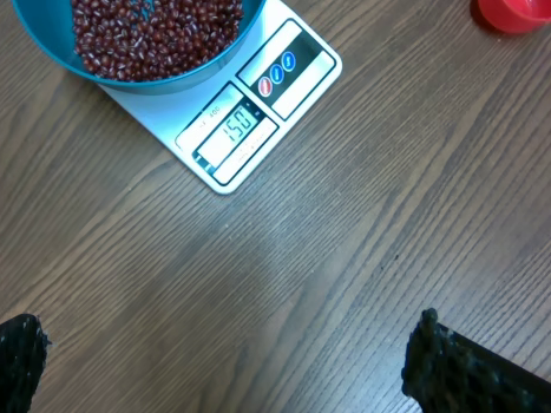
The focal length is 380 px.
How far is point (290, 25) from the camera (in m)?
0.32
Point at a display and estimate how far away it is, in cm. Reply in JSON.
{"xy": [242, 122], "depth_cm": 31.2}
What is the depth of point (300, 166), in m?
0.33
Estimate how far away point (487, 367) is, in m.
0.07
